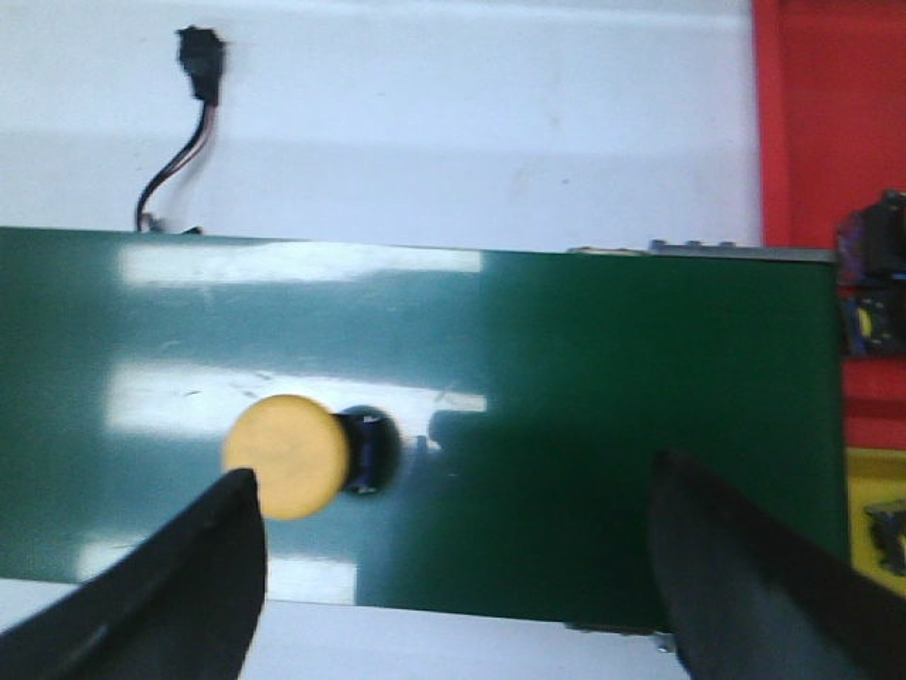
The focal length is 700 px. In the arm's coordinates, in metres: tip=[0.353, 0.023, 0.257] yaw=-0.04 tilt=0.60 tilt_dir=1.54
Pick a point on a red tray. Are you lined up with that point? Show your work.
Red tray: at (828, 55)
Where the gripper would land if it went straight down: (469, 503)
Gap right in the image ≈ 0.196 m
Gap up in the image ≈ 0.226 m
Image right, in the arm's axes = (cos(yaw), sin(yaw)) = (cos(-0.04), sin(-0.04)) = (0.999, -0.040)
Image up, in the arm's axes = (-sin(yaw), cos(yaw)) = (0.040, 0.999)
Move = gap right · image right + gap up · image up = 0.196 · (0.999, -0.040) + 0.226 · (0.040, 0.999) = (0.205, 0.218) m
Target = tip + move = (0.353, 0.023) + (0.205, 0.218) = (0.558, 0.241) m
Distance to move = √(0.205² + 0.218²) = 0.299 m
Lined up (within 0.02 m)? 0.299 ≥ 0.02, so no
